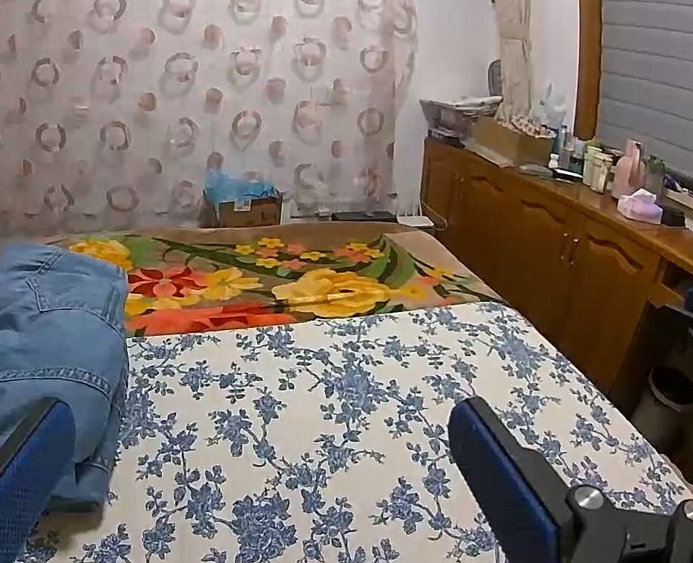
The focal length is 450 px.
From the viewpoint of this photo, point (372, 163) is 2.2 m away.
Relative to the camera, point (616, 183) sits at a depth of 1.4 m.
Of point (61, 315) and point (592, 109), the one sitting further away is point (592, 109).
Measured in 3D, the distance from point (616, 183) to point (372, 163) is 1.2 m.
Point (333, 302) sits 1.1 m from the camera.
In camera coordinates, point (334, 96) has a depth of 2.0 m.
